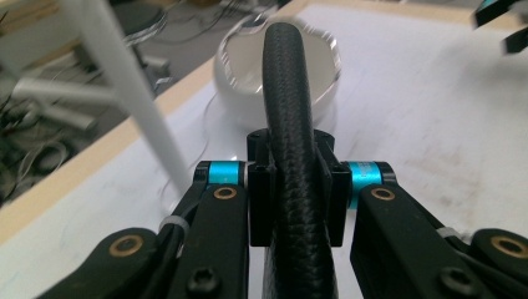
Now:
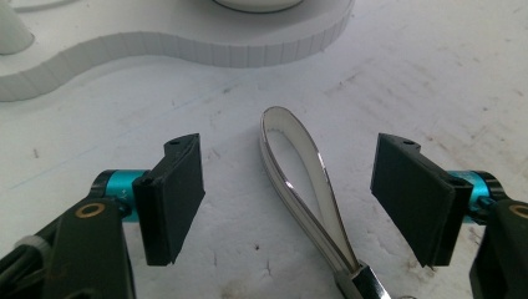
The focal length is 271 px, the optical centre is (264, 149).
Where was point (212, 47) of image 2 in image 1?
hidden
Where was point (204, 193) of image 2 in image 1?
hidden
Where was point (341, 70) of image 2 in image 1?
[347, 143]
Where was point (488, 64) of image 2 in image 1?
[416, 111]
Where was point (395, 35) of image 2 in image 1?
[363, 112]
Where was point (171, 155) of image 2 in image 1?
on the gripper
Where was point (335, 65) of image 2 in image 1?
[342, 141]
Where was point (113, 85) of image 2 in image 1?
hidden
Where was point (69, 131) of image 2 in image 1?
hidden
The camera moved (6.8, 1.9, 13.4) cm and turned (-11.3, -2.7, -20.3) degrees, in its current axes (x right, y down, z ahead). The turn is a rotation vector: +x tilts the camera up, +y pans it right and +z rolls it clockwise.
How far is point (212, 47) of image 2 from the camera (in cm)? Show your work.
Match in image 1: hidden, so can't triangulate
Depth by eye ≈ 15.2 cm
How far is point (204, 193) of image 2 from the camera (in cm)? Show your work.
Match in image 1: hidden, so can't triangulate
Depth by eye ≈ 11.8 cm
